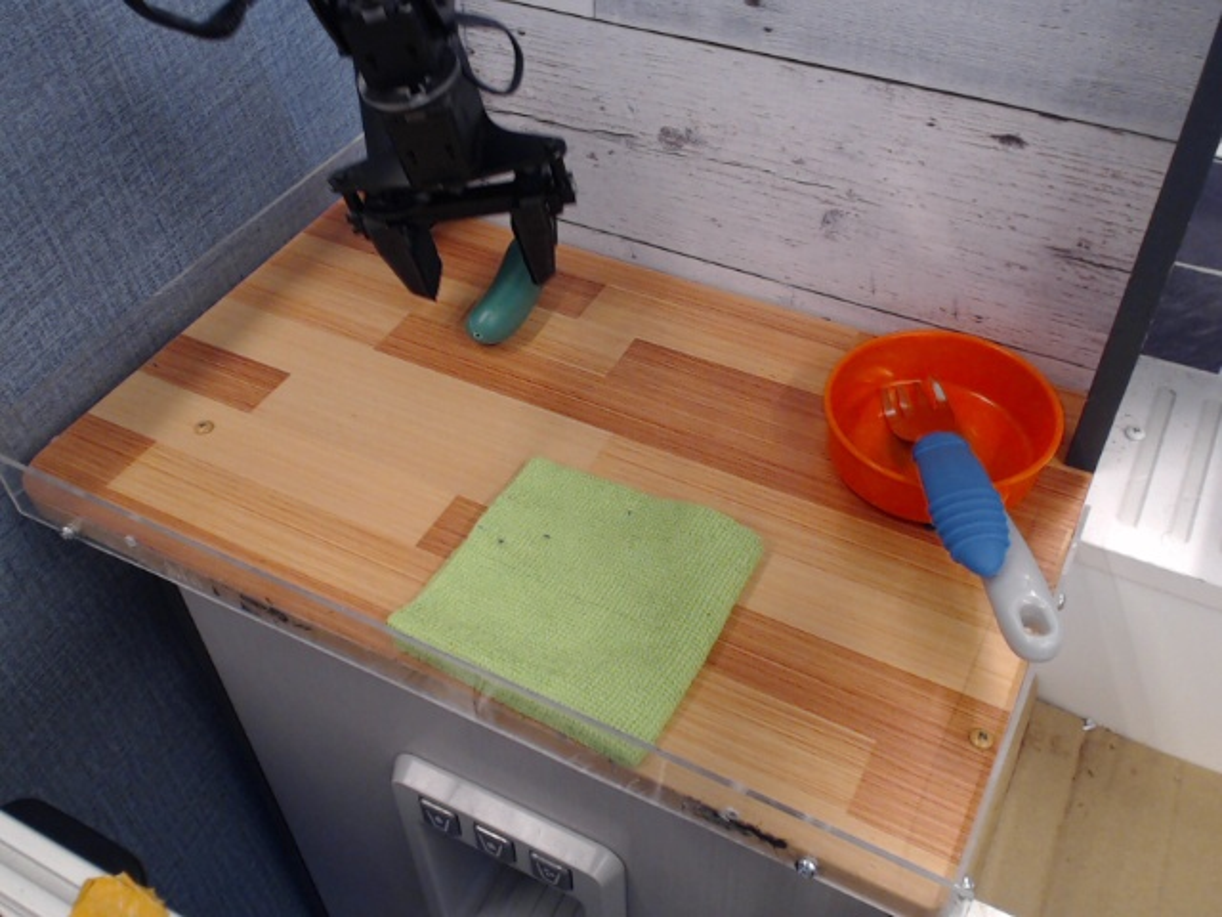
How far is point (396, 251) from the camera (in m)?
0.506
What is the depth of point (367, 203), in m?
0.495
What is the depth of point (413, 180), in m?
0.477
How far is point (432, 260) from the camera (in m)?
0.536
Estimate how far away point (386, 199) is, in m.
0.495
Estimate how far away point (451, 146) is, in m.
0.461
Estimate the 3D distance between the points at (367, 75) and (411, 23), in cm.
2.9
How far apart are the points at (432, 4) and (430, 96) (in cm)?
3.3
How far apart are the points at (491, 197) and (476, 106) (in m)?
0.038
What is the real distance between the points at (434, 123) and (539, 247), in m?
0.074
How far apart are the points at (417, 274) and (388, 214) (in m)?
0.033
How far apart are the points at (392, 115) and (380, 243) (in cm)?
7.4
